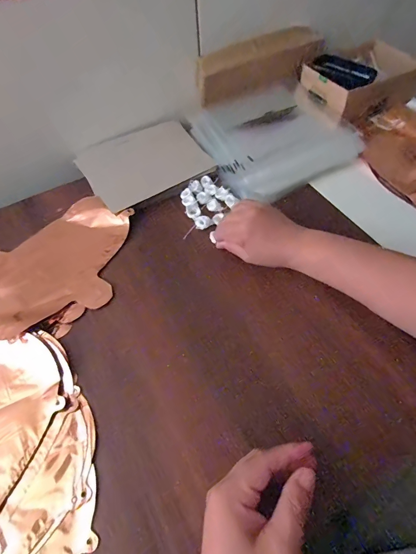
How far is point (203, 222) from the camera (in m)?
0.461
